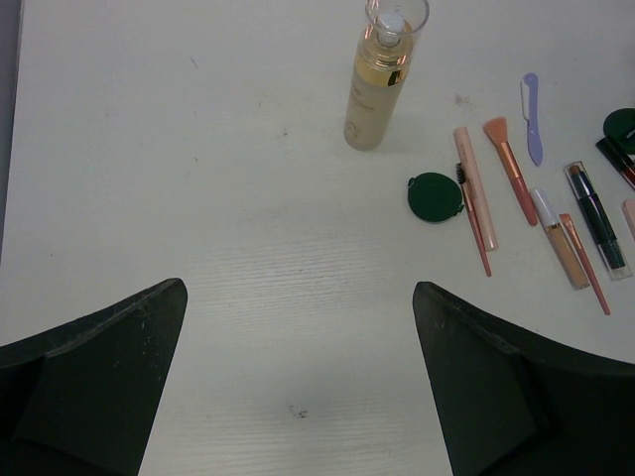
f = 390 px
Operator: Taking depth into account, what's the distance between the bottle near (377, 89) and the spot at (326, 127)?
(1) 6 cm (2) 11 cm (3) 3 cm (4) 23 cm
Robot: 2
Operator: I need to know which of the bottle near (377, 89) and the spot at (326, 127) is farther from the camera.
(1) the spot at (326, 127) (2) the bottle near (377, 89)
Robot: 1
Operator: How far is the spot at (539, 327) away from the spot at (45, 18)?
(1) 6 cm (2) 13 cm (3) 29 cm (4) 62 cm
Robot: 4
